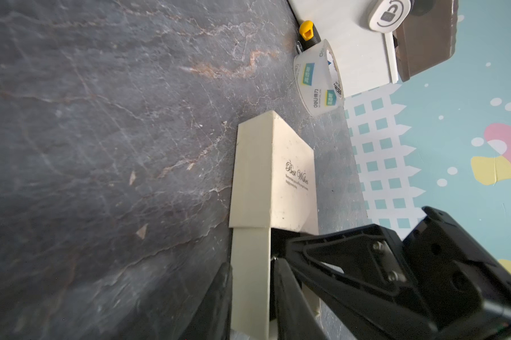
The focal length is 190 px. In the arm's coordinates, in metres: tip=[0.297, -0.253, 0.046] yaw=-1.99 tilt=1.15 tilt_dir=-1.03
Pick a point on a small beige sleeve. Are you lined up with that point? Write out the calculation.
Small beige sleeve: at (284, 173)
Spot straight below the gripper: (207, 267)
Gap right in the picture ≈ 0.035 m
Gap up in the picture ≈ 0.057 m
Picture right, in the arm's axes = (cos(yaw), sin(yaw)) = (cos(-1.99), sin(-1.99)) = (-0.407, -0.913)
Picture up, in the arm's axes = (-sin(yaw), cos(yaw)) = (0.913, -0.407)
Move = gap right · picture right + gap up · picture up = 0.035 · (-0.407, -0.913) + 0.057 · (0.913, -0.407) = (0.038, -0.055) m
Target = tip + move = (0.297, -0.253) + (0.038, -0.055) = (0.335, -0.308) m
Distance to move = √(0.038² + (-0.055)²) = 0.067 m
Lined up (within 0.02 m)? 0.067 ≥ 0.02, so no
